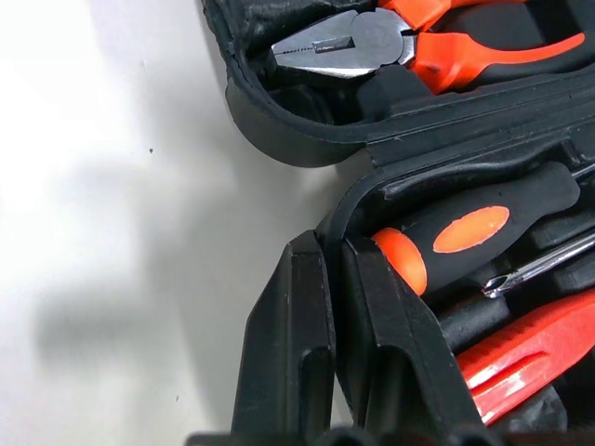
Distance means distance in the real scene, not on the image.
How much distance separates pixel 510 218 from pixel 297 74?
0.251ft

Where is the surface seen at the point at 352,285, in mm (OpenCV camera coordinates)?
(11, 12, 73)

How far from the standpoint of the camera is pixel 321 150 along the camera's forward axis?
105 mm

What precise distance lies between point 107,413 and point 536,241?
132mm

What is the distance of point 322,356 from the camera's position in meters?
0.06

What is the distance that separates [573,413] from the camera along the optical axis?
0.12 metres

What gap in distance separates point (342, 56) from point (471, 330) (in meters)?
0.09

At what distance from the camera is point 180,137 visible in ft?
0.37

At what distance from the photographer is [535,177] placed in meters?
0.11

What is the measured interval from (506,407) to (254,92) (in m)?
0.11

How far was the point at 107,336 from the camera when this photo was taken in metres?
0.10

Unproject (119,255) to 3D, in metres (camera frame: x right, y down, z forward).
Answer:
(-0.049, 0.009, 0.102)

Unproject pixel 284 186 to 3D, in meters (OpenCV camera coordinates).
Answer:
(-0.004, -0.012, 0.119)

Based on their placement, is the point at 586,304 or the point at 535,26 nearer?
the point at 586,304

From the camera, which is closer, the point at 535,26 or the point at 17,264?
the point at 17,264

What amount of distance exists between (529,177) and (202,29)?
11.8 centimetres

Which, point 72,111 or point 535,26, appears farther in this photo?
point 535,26

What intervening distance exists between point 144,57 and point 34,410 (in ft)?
0.34

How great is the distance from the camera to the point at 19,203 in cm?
9.7

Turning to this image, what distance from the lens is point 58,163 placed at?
103 mm

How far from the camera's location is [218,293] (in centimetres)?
10.4
